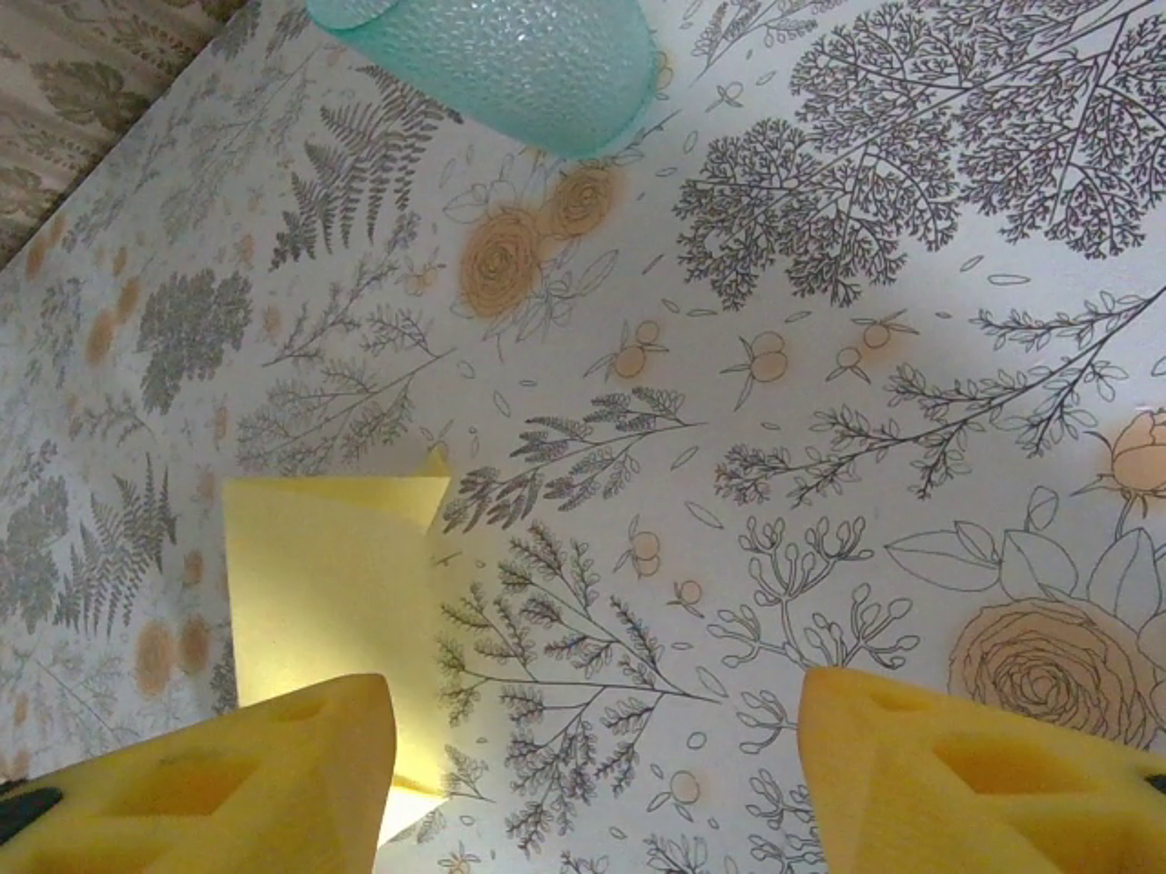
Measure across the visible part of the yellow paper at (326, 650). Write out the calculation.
Physical size ≈ 7.0 cm
Opposite edges: (235, 650), (430, 650)
Apparent size = 430 - 235 = 195 px
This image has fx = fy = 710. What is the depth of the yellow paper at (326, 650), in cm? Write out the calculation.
Distance from the camera = focal length * physical size / apparent size = 710 * 7.0 / 195 = 25.5 cm
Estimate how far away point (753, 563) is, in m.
0.201
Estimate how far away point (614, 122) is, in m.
0.239
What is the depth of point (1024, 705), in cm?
16.0
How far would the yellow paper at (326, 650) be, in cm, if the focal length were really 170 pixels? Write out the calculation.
Distance from the camera = focal length * physical size / apparent size = 170 * 7.0 / 195 = 6.1 cm
